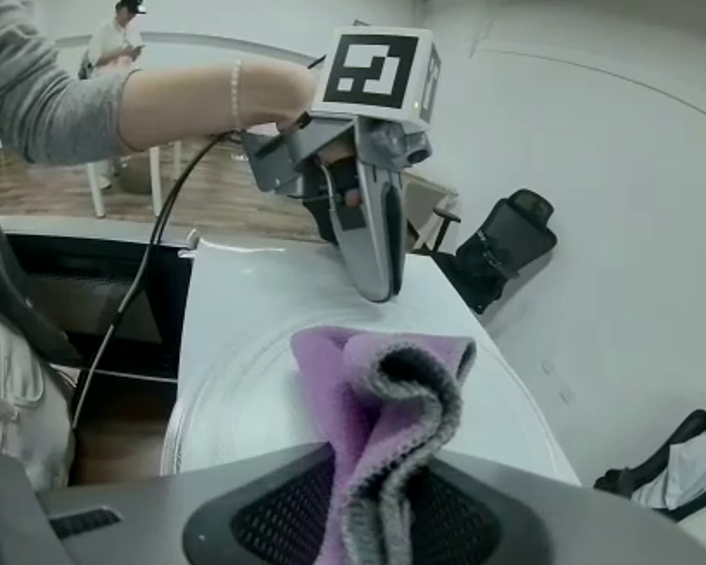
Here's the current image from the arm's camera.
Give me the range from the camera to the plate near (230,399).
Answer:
0.4 ft
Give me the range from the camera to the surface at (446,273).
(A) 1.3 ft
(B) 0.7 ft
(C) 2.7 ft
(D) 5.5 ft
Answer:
D
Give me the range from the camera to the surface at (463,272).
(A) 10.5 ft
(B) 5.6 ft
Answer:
B
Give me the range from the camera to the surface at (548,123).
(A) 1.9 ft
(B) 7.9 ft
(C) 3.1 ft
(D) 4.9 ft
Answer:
D
